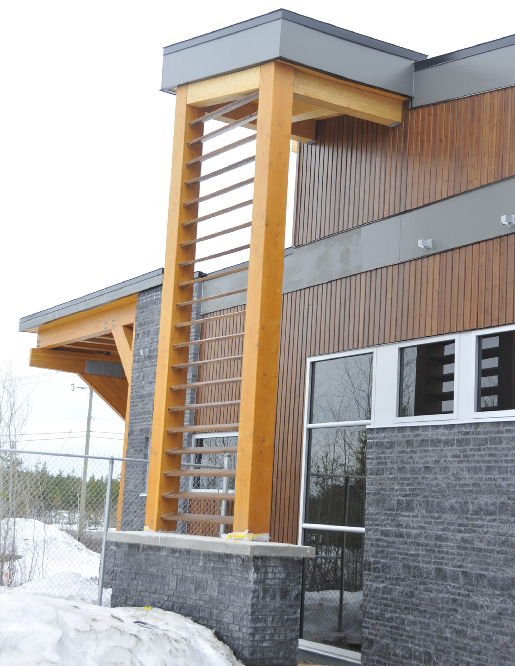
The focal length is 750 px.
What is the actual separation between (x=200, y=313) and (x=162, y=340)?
405 centimetres

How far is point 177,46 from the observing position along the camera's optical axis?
27.1 ft

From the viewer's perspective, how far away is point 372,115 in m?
8.20

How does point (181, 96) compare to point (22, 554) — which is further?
point (22, 554)

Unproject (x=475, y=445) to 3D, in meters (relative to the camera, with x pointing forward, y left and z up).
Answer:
(6.84, -1.98, -1.02)

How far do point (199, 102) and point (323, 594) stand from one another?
5.54m

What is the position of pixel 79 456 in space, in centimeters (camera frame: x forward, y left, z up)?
(891, 212, -146)

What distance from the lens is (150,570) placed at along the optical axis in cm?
698

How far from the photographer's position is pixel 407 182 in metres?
8.18

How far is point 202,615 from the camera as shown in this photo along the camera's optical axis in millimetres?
6289

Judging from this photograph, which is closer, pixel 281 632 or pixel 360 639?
pixel 281 632

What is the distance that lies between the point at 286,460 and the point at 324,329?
1.68m

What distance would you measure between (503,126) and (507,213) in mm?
908

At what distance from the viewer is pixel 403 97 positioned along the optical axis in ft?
27.3

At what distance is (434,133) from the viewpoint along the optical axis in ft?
26.2

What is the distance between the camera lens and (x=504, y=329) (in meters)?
6.75

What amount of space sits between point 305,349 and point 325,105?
9.60 ft

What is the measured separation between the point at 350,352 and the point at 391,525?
1999mm

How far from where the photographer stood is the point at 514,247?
678cm

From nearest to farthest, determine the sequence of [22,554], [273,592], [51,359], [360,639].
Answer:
[273,592]
[360,639]
[22,554]
[51,359]

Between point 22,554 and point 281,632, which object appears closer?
point 281,632

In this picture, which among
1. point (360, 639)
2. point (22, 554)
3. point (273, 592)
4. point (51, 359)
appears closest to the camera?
point (273, 592)

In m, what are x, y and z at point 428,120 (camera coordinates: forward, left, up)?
(8.10, -1.85, 2.30)
